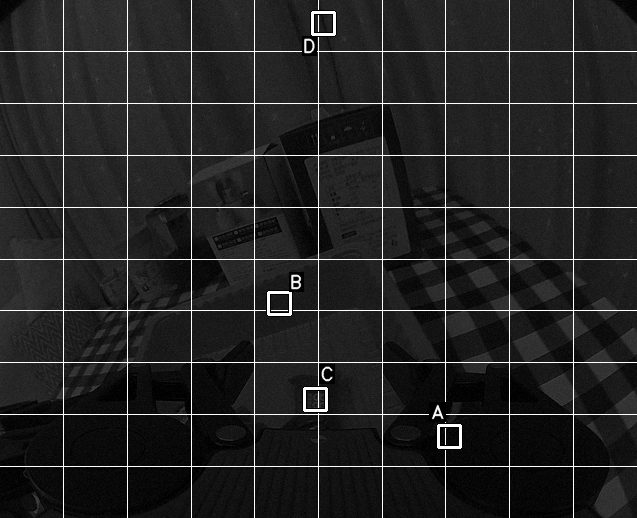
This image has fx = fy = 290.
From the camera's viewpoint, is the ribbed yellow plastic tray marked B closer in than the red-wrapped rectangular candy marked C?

no

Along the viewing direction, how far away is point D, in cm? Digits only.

46.3

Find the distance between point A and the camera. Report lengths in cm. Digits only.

5.3

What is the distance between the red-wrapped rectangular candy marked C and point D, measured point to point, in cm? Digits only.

67.6

